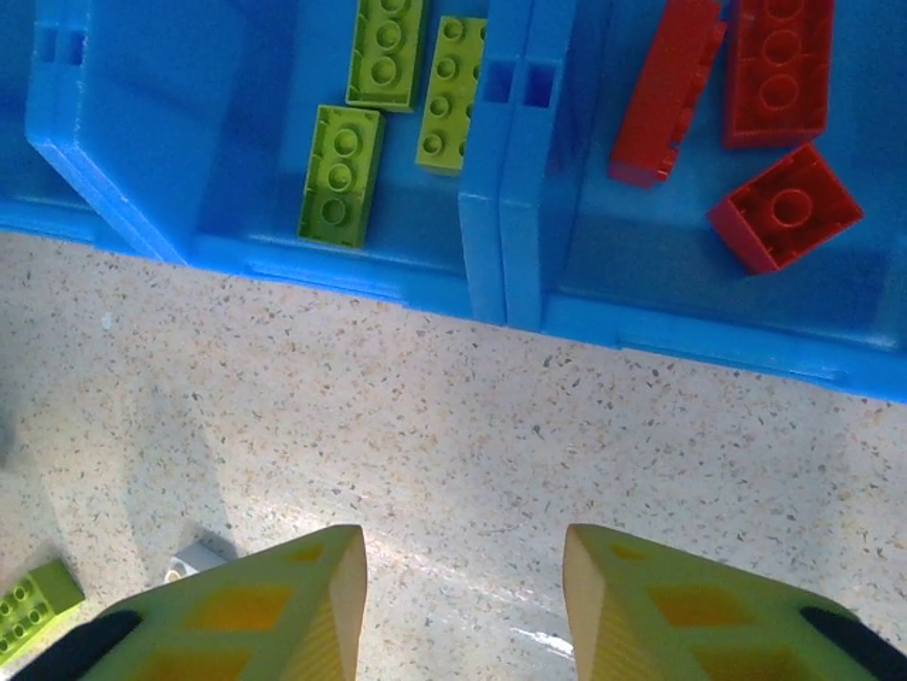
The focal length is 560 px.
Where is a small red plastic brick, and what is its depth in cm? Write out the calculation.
Position in the image: (795, 206)
Endpoints: (759, 176), (809, 250)
Size in the image = sqrt((809 - 759)**2 + (250 - 176)**2) = 89 px
Physical size ~ 3.1 cm
Depth = focal length * physical size / size in the image = 560 * 3.1 / 89 = 19.5 cm
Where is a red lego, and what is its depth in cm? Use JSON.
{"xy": [780, 53], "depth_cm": 20.7}
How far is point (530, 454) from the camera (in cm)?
26.1
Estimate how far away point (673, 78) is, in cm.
20.3
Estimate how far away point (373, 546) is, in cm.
28.5
